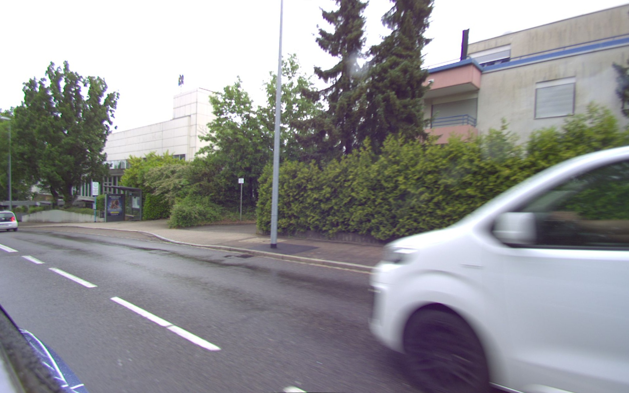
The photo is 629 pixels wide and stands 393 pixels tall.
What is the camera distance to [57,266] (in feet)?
26.7

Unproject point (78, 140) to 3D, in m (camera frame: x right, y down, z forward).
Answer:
(-22.36, -5.12, 31.57)

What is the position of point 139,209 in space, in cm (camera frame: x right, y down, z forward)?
(-1394, 112, 2672)

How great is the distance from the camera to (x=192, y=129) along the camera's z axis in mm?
38175

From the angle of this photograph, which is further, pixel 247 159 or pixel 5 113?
pixel 5 113

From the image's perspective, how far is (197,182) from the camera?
21564mm

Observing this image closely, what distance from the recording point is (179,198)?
20.6 metres

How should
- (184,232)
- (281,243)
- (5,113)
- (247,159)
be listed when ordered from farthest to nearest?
(5,113)
(247,159)
(184,232)
(281,243)

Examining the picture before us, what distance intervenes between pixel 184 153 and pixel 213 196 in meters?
20.5

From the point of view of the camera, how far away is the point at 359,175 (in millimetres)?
10886

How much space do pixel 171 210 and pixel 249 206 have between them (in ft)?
17.0

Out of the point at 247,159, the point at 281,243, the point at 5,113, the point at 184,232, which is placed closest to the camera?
the point at 281,243

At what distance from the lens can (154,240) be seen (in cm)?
1447

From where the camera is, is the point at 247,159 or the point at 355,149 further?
the point at 247,159

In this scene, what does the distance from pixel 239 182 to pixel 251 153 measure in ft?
6.58

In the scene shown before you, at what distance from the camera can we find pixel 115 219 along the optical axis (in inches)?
1100

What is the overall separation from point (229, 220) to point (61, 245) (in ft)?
29.3

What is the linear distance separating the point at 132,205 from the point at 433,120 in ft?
81.8

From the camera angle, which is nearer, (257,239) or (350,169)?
(350,169)

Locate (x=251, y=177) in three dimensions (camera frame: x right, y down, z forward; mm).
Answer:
(-3743, -1091, 21061)

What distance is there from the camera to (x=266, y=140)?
988 inches

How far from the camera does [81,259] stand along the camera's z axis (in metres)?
9.26

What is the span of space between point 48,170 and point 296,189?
28952mm
